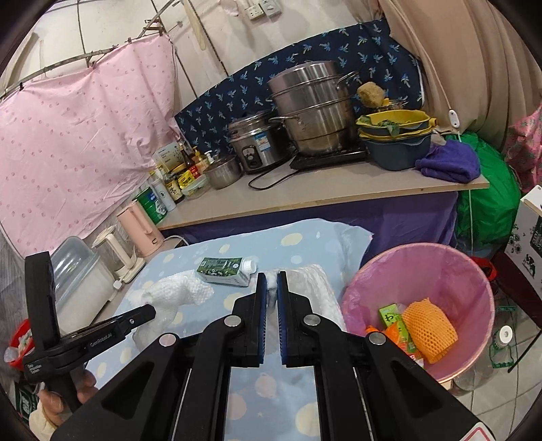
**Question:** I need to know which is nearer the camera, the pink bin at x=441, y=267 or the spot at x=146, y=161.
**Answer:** the pink bin at x=441, y=267

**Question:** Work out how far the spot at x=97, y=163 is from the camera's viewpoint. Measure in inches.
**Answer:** 29.3 in

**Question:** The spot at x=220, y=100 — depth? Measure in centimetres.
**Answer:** 102.2 cm

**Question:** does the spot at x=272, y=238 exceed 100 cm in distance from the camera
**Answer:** no

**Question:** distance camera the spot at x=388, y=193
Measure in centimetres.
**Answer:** 45.2 cm

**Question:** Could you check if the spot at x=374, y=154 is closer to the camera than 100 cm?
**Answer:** yes

